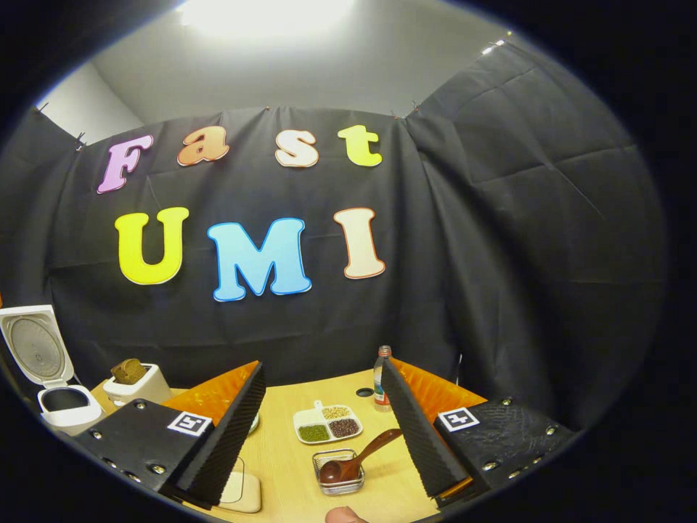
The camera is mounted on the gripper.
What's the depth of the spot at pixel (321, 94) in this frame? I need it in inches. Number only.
49.2
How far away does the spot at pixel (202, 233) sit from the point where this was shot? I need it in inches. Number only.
27.5
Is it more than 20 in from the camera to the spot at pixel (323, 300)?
Yes.
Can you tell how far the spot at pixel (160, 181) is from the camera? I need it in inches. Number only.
25.2
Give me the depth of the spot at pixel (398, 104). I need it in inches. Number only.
44.5
